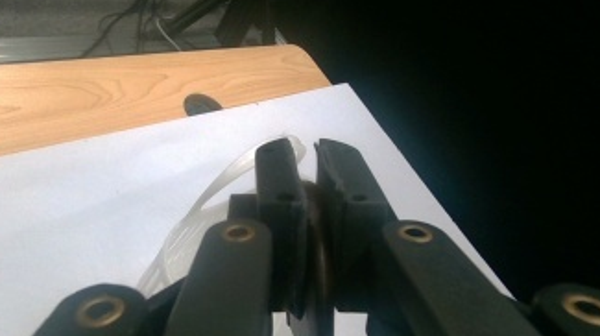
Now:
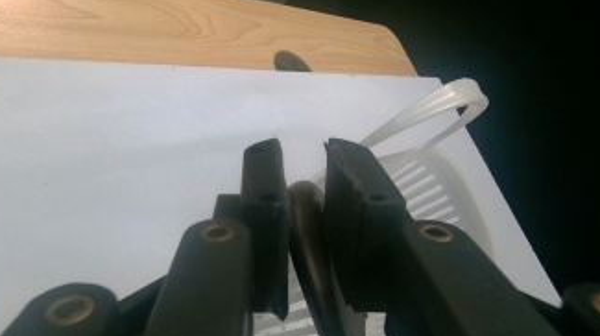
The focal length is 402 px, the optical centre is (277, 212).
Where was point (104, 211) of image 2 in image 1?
[42, 274]
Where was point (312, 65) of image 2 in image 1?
[222, 101]
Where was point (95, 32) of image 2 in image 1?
[17, 122]
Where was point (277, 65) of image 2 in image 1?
[188, 109]
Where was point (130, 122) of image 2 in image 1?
[54, 196]
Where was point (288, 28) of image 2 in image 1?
[196, 72]
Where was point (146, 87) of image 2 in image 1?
[65, 163]
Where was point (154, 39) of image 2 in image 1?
[70, 115]
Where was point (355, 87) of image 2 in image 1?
[261, 114]
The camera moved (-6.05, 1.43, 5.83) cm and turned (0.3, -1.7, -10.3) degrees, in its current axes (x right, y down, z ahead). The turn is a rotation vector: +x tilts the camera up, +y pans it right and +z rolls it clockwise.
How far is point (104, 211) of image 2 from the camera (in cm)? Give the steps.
Match in image 1: (42, 274)
Lens distortion: small
Corrected for the turn = (42, 274) rotated by (-0.3, 1.7, 10.3) degrees = (50, 234)
Parallax in x = 50 - 104 = -54 px
Pixels from centre = 50 - 277 = -227 px
Depth = (focal length * move right - pixels from centre * move ahead) / parallax = (402 * (-6.05) - (-227) * 5.83) / (-54) = (-2432.1 - (-1323.41)) / (-54) = -1108.69 / (-54) = 20.5 cm
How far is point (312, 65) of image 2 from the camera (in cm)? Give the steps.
Match in image 1: (222, 101)
Lens distortion: small
Corrected for the turn = (222, 101) rotated by (-0.3, 1.7, 10.3) degrees = (255, 97)
Parallax in x = 255 - 312 = -57 px
Pixels from centre = 255 - 277 = -22 px
Depth = (focal length * move right - pixels from centre * move ahead) / parallax = (402 * (-6.05) - (-22) * 5.83) / (-57) = (-2432.1 - (-128.26)) / (-57) = -2303.84 / (-57) = 40.4 cm
